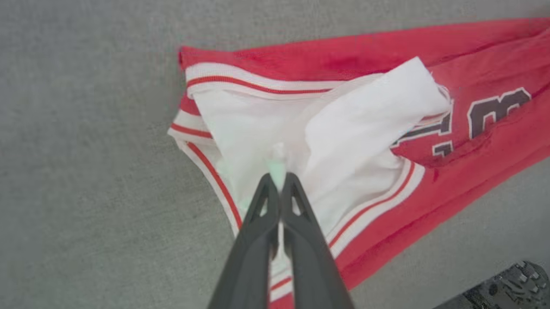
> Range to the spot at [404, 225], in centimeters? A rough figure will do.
Estimated at 23 centimeters.
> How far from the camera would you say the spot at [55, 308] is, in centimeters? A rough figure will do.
Its depth is about 19 centimeters.
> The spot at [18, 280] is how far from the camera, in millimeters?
I'd say 185 millimeters.
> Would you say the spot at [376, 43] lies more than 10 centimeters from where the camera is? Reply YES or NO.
YES.
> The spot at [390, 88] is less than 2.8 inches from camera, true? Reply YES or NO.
NO.
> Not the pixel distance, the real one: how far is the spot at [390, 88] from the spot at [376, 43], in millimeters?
Looks like 64 millimeters.
